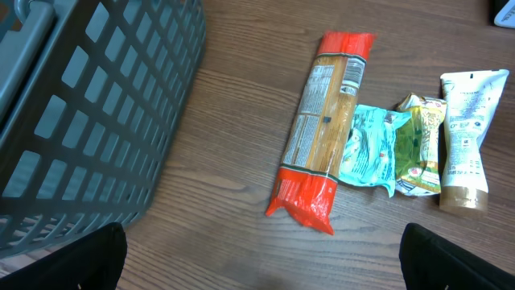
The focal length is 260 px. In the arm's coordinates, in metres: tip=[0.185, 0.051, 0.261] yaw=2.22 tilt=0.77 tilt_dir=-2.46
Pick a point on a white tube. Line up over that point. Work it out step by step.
White tube: at (472, 88)
Spot straight below the gripper: (264, 232)
Gap right in the image ~ 0.296 m
Gap up in the image ~ 0.196 m
Image right, in the arm's axes = (cos(yaw), sin(yaw)) = (cos(2.22), sin(2.22)) = (-0.605, 0.797)
Image up, in the arm's axes = (-sin(yaw), cos(yaw)) = (-0.797, -0.605)
Move = gap right * image right + gap up * image up = 0.296 * (-0.605, 0.797) + 0.196 * (-0.797, -0.605) = (-0.335, 0.117) m
Goal = tip + move = (0.185, 0.051) + (-0.335, 0.117) = (-0.150, 0.168) m
Length of the move = sqrt((-0.335)**2 + 0.117**2) = 0.355 m
Lined up to begin with (within 0.02 m)? 0.355 >= 0.02, so no
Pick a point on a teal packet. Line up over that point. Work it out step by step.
Teal packet: at (367, 166)
Spot straight below the gripper: (264, 232)
Gap right in the image ~ 0.133 m
Gap up in the image ~ 0.083 m
Image right, in the arm's axes = (cos(yaw), sin(yaw)) = (cos(2.22), sin(2.22)) = (-0.605, 0.797)
Image up, in the arm's axes = (-sin(yaw), cos(yaw)) = (-0.797, -0.605)
Move = gap right * image right + gap up * image up = 0.133 * (-0.605, 0.797) + 0.083 * (-0.797, -0.605) = (-0.147, 0.056) m
Goal = tip + move = (0.185, 0.051) + (-0.147, 0.056) = (0.038, 0.107) m
Length of the move = sqrt((-0.147)**2 + 0.056**2) = 0.157 m
Lined up to begin with (within 0.02 m)? 0.157 >= 0.02, so no
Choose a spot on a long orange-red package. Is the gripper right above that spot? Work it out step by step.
Long orange-red package: at (306, 181)
Spot straight below the gripper: (264, 232)
Gap right in the image ~ 0.053 m
Gap up in the image ~ 0.061 m
Image right, in the arm's axes = (cos(yaw), sin(yaw)) = (cos(2.22), sin(2.22)) = (-0.605, 0.797)
Image up, in the arm's axes = (-sin(yaw), cos(yaw)) = (-0.797, -0.605)
Move = gap right * image right + gap up * image up = 0.053 * (-0.605, 0.797) + 0.061 * (-0.797, -0.605) = (-0.081, 0.005) m
Goal = tip + move = (0.185, 0.051) + (-0.081, 0.005) = (0.104, 0.056) m
Length of the move = sqrt((-0.081)**2 + 0.005**2) = 0.081 m
Lined up (within 0.02 m)? 0.081 >= 0.02, so no
